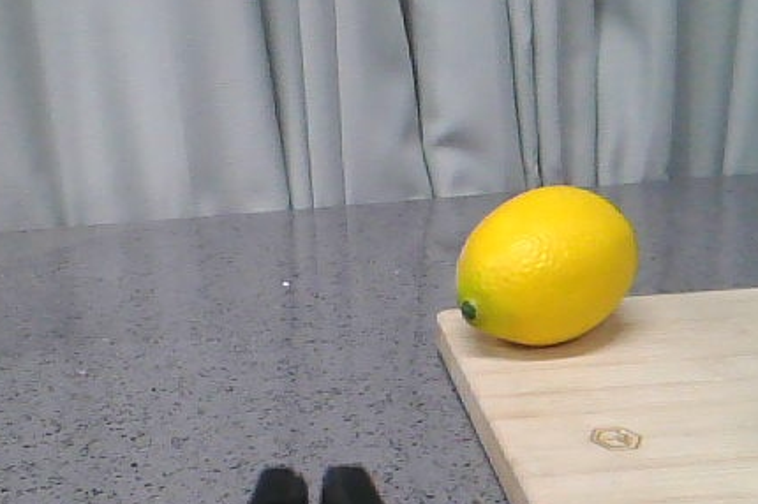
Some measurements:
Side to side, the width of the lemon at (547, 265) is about 77 mm.
